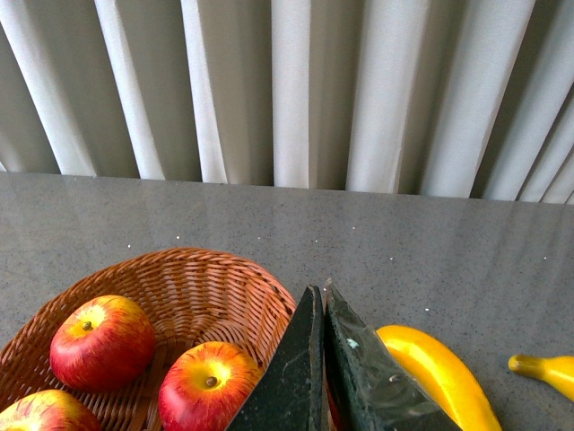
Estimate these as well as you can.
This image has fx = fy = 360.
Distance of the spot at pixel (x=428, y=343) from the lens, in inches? 12.6 in
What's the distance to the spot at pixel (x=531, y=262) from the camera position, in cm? 47.6 cm
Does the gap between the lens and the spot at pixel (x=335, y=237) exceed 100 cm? no
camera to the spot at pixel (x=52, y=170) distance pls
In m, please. 0.700 m
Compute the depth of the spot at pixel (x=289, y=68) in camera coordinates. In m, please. 0.511 m
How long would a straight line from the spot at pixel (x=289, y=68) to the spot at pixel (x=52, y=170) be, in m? 0.517 m
